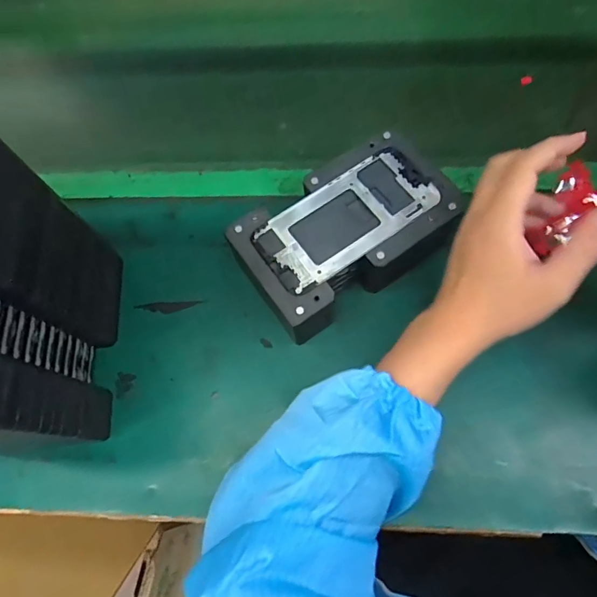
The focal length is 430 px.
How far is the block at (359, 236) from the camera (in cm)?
39.5
